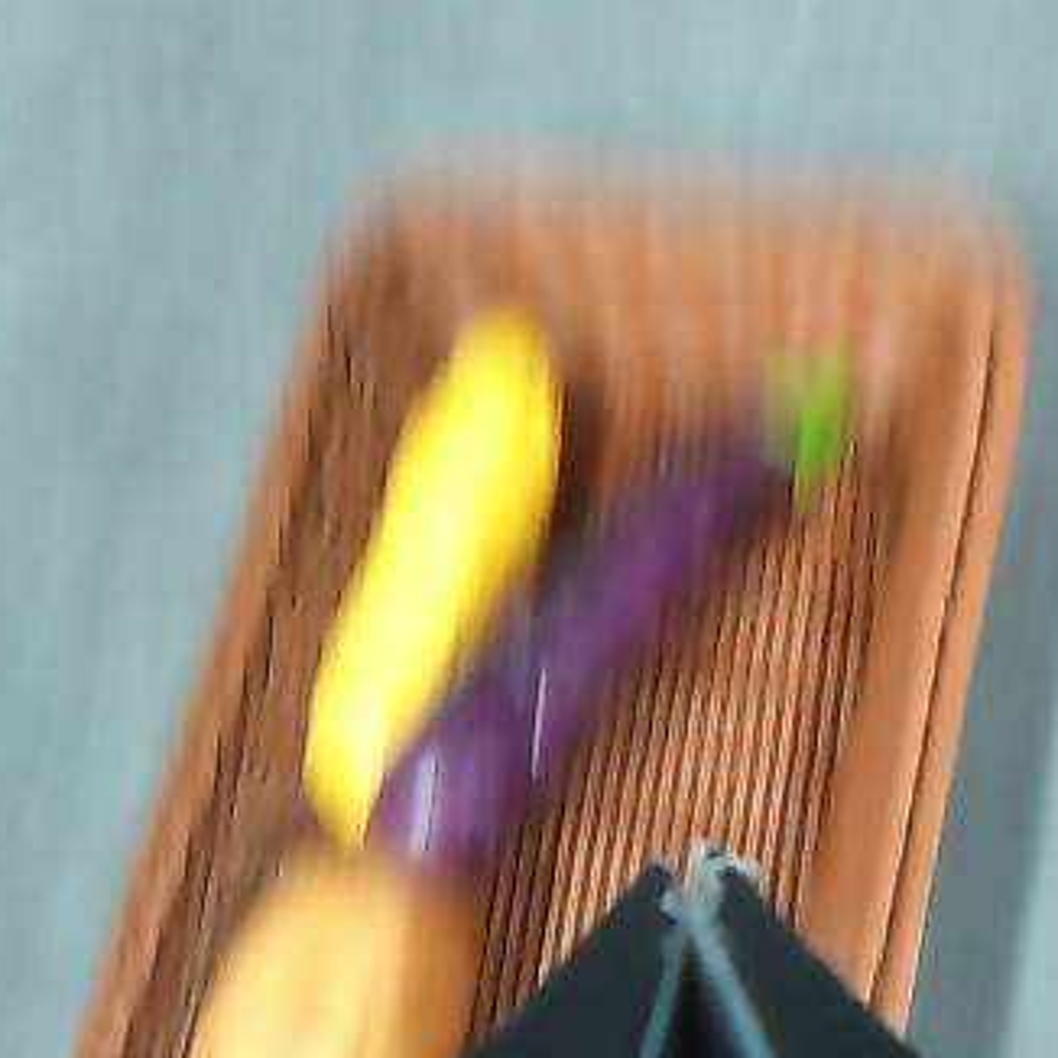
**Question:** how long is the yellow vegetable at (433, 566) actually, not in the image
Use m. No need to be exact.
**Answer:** 0.15 meters

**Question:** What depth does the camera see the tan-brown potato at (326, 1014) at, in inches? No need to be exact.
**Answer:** 13 inches

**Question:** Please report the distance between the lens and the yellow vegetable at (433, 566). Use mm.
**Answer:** 367 millimeters

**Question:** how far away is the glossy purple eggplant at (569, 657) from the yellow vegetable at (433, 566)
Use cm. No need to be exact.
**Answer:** 5 centimeters

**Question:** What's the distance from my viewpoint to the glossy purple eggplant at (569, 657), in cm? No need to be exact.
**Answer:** 34 centimeters

